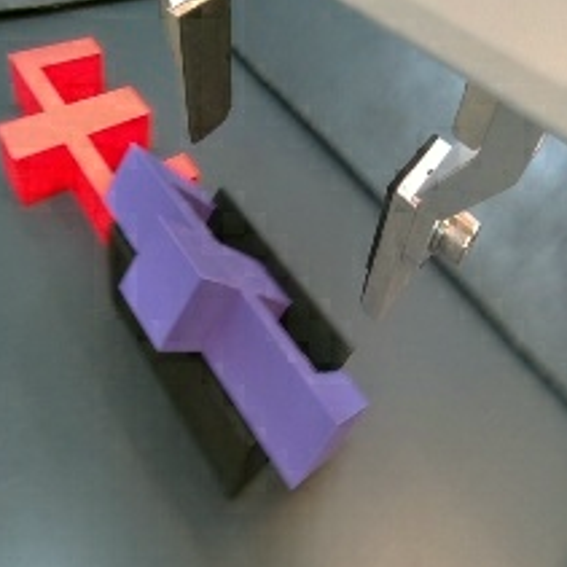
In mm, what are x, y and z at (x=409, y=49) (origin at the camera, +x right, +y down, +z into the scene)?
(115, -160, 387)

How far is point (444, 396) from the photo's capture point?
0.293 metres

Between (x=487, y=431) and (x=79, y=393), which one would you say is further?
(x=487, y=431)

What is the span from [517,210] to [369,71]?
159 mm

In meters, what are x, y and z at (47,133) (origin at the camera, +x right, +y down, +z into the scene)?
(-0.161, -0.077, 0.275)

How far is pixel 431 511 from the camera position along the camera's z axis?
0.247 meters

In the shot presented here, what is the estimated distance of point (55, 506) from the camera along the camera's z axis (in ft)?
0.635

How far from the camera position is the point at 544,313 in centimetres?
32.9

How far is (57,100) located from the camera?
29.4 centimetres

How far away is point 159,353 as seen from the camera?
0.226 meters

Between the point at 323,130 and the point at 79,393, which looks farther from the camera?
the point at 323,130

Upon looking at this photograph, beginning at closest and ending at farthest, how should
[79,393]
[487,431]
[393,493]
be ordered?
1. [79,393]
2. [393,493]
3. [487,431]

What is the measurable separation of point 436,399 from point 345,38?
0.268 meters

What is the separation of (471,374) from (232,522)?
19.3cm

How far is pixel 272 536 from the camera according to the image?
8.49 inches

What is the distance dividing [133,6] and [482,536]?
0.489 meters

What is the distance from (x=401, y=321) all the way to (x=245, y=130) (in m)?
0.191

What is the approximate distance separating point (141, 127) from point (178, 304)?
0.192 metres

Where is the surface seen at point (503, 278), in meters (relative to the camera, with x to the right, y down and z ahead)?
(0.173, -0.003, 0.340)

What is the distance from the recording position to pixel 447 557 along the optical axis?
0.772ft

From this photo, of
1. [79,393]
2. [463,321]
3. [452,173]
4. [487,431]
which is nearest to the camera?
[452,173]

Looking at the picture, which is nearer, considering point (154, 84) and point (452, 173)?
point (452, 173)

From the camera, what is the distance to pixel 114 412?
22.4cm
